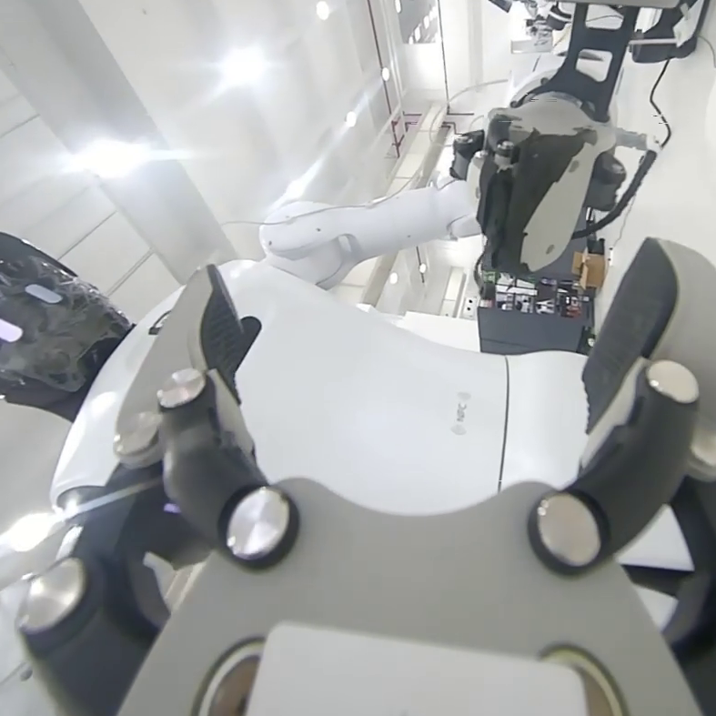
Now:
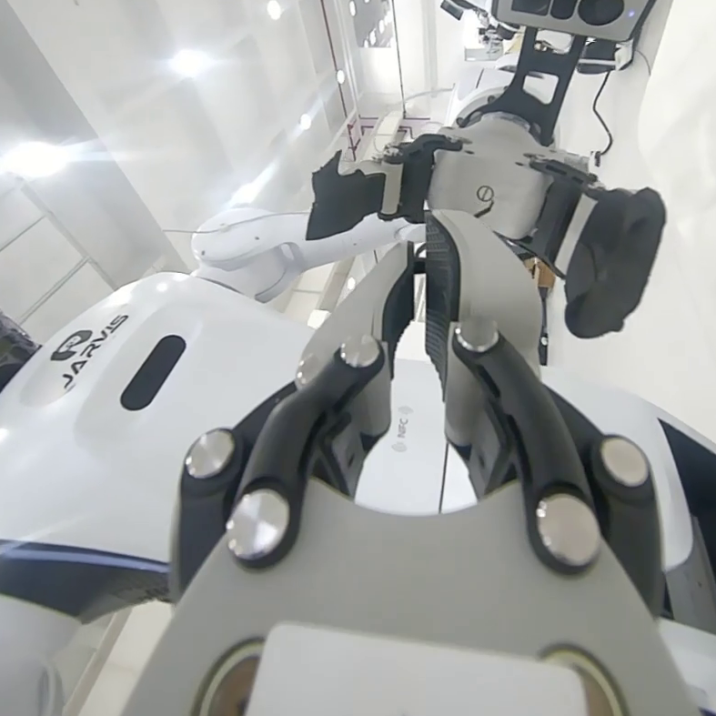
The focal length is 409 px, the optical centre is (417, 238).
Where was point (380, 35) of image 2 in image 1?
[425, 31]
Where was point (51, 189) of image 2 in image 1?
[123, 186]
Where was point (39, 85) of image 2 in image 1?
[115, 91]
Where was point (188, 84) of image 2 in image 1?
[244, 85]
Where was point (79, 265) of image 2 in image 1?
[146, 256]
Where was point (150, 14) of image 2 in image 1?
[211, 20]
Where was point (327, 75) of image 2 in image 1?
[372, 72]
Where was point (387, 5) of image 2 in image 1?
[432, 0]
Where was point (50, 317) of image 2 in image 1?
[124, 302]
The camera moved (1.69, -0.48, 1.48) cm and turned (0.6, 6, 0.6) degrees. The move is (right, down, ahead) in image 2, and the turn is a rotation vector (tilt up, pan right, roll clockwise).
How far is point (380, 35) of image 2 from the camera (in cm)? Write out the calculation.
Same point in image 1: (425, 31)
Lens distortion: small
Without the rotation = (425, 31) rotated by (-0.6, -6, -0.6) degrees = (380, 36)
Disparity in y = 36 - 35 = 1 px, too small to triangulate
Depth by eye: about 676.6 cm
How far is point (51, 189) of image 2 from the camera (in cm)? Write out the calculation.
Same point in image 1: (123, 186)
Lens distortion: small
Without the rotation = (123, 186) rotated by (-0.6, -6, -0.6) degrees = (52, 190)
Disparity in x = 52 - 51 = 1 px, too small to triangulate
Depth by eye: about 366.3 cm
